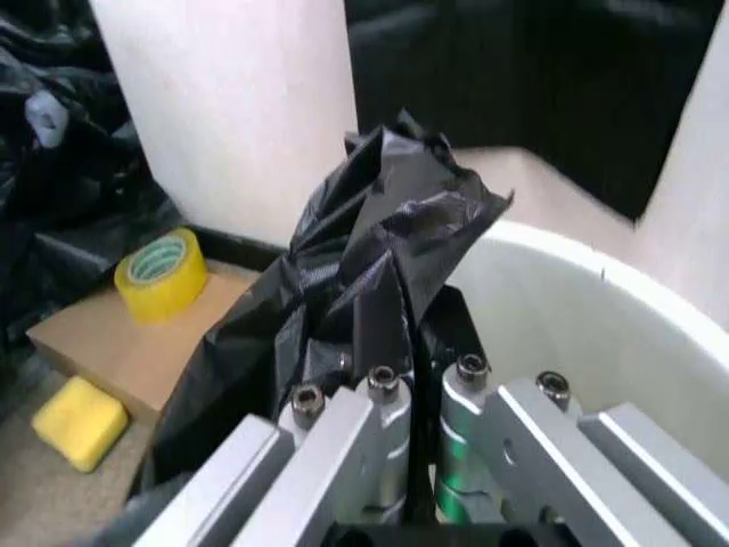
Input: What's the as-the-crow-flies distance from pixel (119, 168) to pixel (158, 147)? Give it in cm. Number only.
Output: 10.5
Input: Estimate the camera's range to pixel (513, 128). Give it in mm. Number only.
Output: 379
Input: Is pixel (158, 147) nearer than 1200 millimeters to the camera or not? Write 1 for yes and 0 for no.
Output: 1
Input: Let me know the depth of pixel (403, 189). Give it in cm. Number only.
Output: 13.2
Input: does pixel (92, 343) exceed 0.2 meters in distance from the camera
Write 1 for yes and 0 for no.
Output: 1
